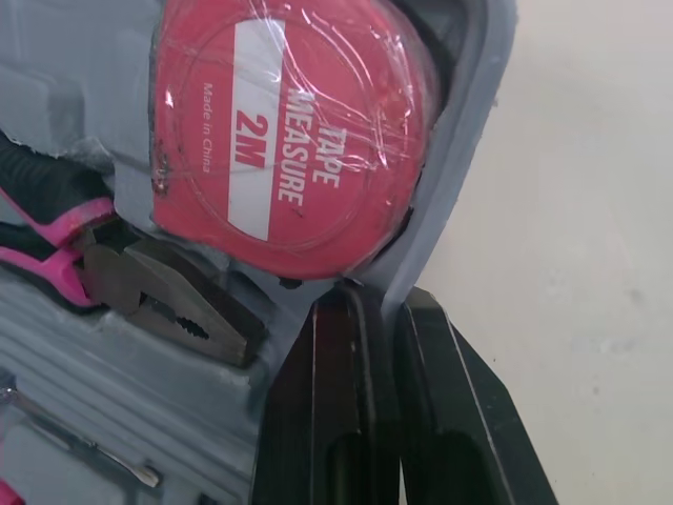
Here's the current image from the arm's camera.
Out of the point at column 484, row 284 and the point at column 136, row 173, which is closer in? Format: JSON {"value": "point at column 136, row 173"}
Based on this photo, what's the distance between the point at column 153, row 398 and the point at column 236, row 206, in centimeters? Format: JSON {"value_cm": 7.1}
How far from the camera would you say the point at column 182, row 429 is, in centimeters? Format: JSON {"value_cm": 11.6}
